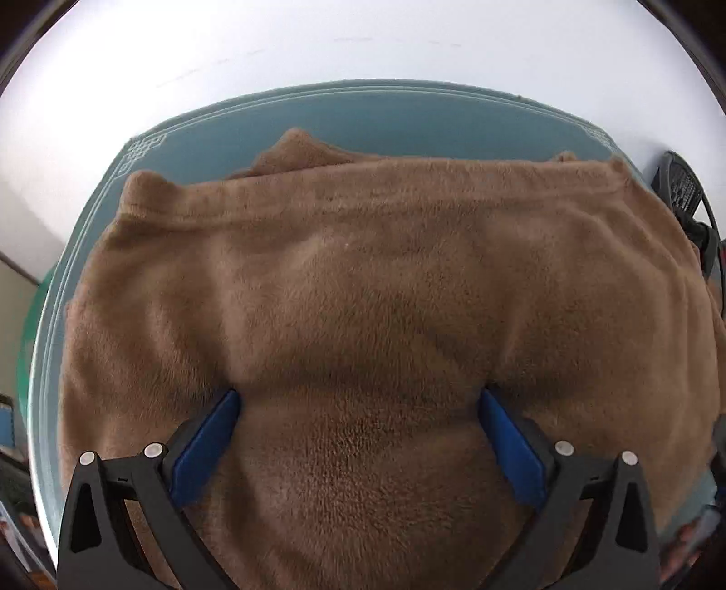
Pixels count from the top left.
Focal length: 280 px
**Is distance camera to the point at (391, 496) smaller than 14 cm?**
Yes

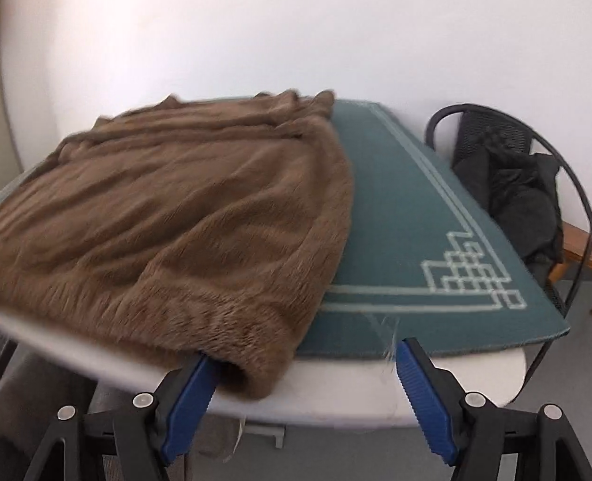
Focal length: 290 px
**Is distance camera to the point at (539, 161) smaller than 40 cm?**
No

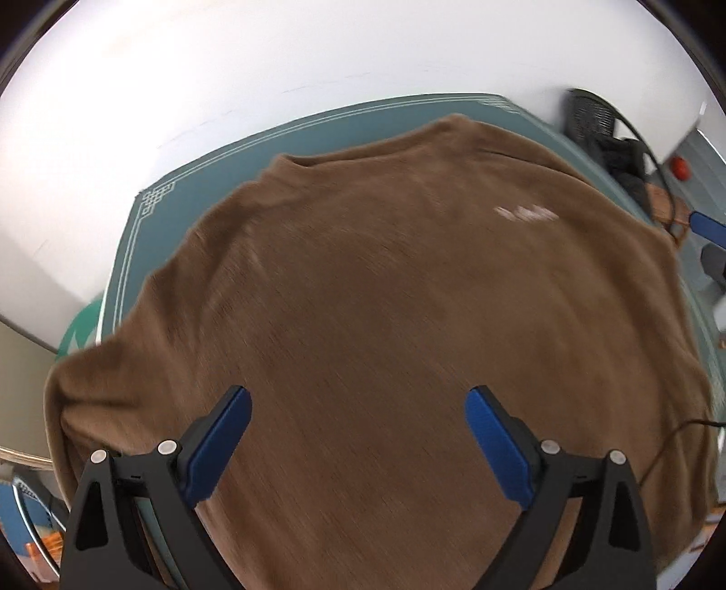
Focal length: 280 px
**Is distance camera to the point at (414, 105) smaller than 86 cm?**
Yes

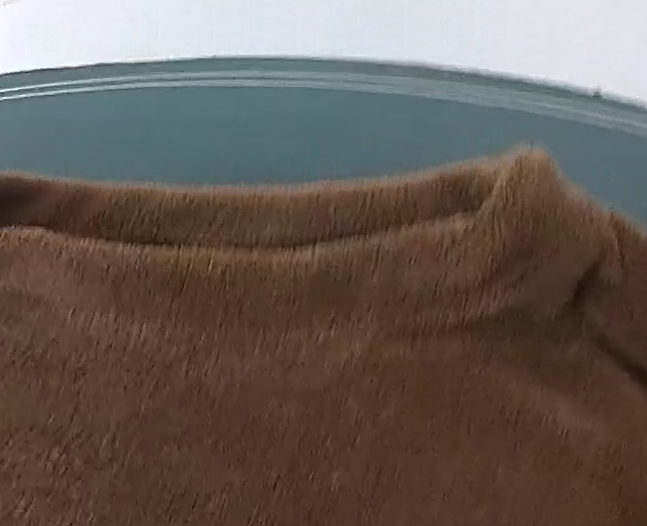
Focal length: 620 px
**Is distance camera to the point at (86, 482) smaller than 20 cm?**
Yes

